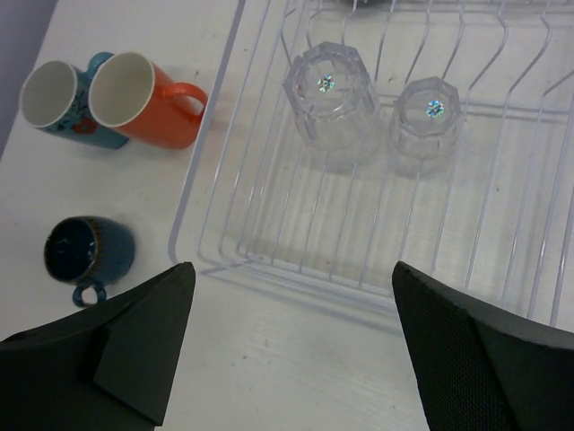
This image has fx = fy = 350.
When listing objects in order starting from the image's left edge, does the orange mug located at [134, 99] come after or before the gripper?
before

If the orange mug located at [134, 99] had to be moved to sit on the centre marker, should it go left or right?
right

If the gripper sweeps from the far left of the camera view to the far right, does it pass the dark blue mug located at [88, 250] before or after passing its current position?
before

